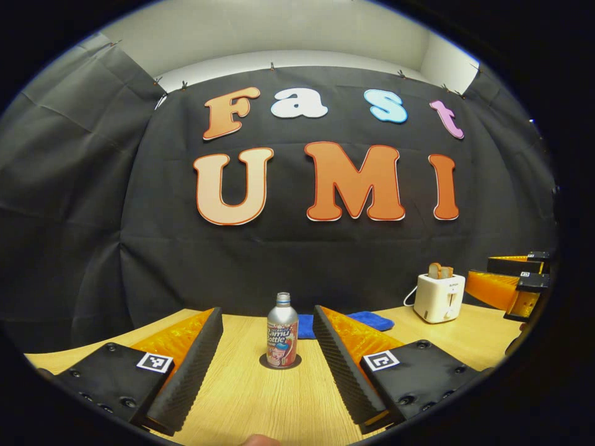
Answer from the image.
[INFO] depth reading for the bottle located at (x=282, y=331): 32.0 cm
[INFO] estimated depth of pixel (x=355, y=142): 71.2 cm
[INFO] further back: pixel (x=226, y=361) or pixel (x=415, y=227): pixel (x=415, y=227)
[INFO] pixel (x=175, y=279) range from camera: 63.7 cm
